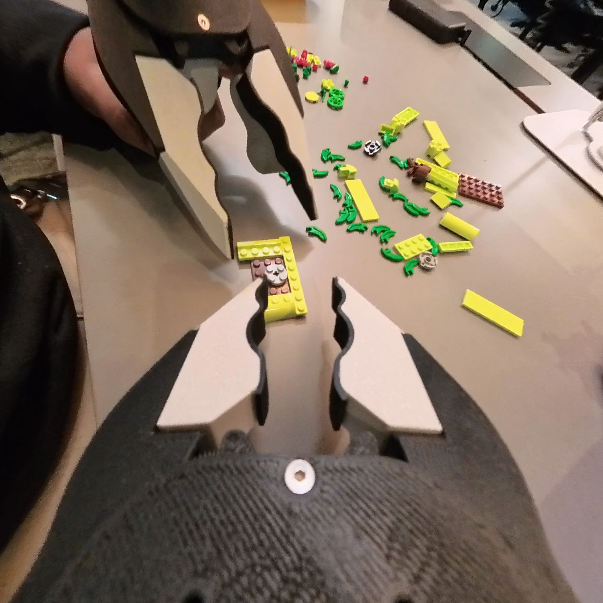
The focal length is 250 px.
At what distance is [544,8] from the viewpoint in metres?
1.137

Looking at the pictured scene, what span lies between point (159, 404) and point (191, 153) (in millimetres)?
128

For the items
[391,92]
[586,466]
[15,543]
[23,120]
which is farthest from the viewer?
[391,92]

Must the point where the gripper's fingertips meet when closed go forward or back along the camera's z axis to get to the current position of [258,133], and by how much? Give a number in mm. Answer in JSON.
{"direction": "forward", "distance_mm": 29}

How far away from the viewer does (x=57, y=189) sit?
232mm

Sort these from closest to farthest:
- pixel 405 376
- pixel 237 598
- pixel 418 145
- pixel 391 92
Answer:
pixel 237 598, pixel 405 376, pixel 418 145, pixel 391 92

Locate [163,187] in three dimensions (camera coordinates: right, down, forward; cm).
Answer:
(-11.1, -9.2, 20.4)

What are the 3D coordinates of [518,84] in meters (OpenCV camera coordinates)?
(0.344, -0.344, 0.401)

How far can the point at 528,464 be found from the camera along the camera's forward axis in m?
0.157

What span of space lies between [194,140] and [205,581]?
0.546 ft

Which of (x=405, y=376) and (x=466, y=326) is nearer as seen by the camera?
(x=405, y=376)

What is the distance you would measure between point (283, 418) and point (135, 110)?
17.5cm

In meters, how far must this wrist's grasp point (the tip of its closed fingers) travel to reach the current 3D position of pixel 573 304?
0.248

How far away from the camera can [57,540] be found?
4.5cm

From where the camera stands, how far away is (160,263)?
0.175 m

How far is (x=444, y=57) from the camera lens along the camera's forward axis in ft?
1.312

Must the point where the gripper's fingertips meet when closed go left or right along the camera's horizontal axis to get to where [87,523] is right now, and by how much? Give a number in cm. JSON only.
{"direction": "left", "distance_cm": 4.0}

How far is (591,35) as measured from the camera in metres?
1.351

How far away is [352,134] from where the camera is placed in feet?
0.905

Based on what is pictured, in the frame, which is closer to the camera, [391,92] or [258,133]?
[258,133]

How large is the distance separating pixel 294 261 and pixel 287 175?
0.096 m

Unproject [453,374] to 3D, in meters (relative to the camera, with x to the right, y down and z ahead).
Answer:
(0.105, 0.050, 0.175)

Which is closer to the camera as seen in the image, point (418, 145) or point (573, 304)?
point (573, 304)

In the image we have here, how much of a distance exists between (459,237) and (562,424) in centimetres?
15.9

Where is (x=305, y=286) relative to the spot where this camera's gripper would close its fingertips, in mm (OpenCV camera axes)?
(3, 3, 34)

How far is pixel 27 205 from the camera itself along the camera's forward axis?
204 millimetres

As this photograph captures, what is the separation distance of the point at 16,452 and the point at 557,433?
319mm
